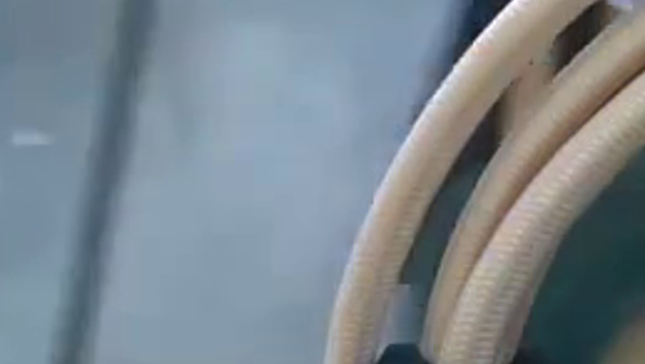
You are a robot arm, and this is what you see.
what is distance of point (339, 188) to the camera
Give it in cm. Maybe 143.2 cm.
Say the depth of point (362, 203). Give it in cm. 139.9 cm.
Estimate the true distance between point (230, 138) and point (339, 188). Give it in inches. 11.1 in
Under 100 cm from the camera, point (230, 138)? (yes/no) No
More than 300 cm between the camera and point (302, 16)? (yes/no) No
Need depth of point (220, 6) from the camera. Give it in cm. 170.3 cm, roughly.
